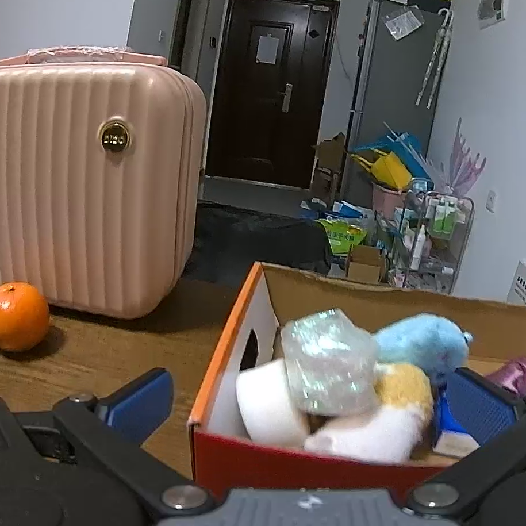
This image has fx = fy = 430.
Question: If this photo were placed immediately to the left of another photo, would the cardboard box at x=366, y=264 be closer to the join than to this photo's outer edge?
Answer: Yes.

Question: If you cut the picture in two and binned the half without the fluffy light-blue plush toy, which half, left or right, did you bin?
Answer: Left.

